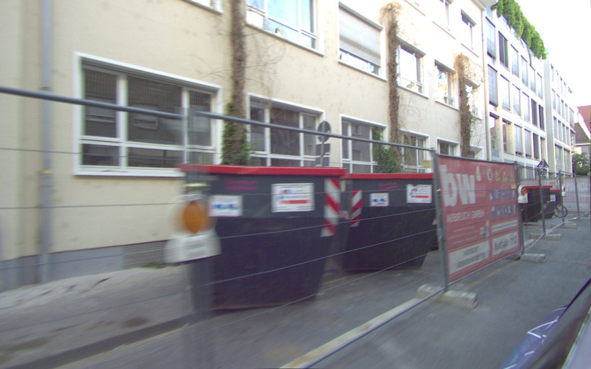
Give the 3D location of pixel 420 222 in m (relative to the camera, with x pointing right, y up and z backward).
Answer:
(2.29, -0.70, -5.43)

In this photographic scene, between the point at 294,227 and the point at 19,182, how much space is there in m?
5.98

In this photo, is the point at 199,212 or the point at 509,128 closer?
the point at 199,212

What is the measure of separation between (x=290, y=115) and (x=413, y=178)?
705 centimetres

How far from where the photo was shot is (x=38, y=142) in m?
5.13

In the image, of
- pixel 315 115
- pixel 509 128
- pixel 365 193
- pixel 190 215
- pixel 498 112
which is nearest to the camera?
pixel 190 215

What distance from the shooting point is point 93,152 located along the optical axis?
42.9ft

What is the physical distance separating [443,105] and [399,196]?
1260 centimetres

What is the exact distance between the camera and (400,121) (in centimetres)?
1270

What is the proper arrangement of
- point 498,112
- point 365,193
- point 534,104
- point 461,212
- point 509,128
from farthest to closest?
point 534,104
point 509,128
point 498,112
point 365,193
point 461,212

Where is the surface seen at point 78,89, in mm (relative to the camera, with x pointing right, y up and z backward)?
(-3864, 1593, -5527)

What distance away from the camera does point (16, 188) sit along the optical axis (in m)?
4.83

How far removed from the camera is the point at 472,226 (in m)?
4.74

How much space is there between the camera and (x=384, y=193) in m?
5.15

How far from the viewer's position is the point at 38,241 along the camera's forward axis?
5.08 metres

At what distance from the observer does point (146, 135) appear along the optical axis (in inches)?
477

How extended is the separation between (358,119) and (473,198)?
263 inches

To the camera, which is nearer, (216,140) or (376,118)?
(216,140)

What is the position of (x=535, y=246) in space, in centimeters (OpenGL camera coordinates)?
(597, -154, -749)

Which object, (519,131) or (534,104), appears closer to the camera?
(519,131)

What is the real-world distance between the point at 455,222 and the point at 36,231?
21.6 ft

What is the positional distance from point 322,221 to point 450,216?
357 cm

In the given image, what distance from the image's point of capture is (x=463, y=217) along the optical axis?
4597mm
